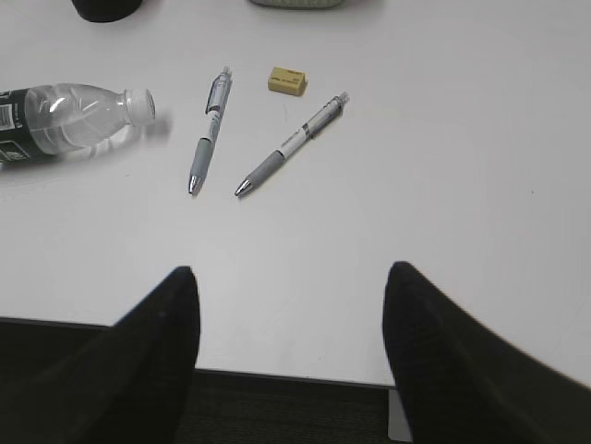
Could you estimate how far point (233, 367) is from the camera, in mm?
Somewhere near 313 millimetres.
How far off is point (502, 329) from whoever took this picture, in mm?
It's about 318 millimetres away.
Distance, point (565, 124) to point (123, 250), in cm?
Close to 39.2 centimetres.
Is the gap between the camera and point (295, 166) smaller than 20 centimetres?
No.
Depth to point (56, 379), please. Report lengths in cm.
7.1 centimetres from the camera.
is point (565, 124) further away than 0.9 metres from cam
No.
